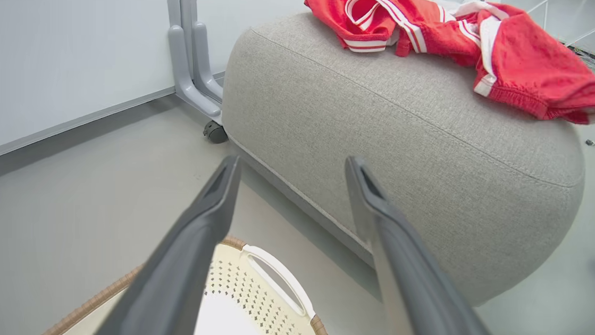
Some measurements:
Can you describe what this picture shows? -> A two-fingered gripper is held above a cream basket on a grey floor, next to a rounded grey padded seat with red and white clothing on top and a white panel on a wheeled stand behind.
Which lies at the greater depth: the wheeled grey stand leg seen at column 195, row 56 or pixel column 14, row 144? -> the wheeled grey stand leg seen at column 195, row 56
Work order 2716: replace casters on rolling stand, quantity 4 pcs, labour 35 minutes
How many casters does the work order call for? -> 4 pcs
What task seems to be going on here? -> Picking up clothes, likely for the basket
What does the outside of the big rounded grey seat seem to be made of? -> Woven fabric
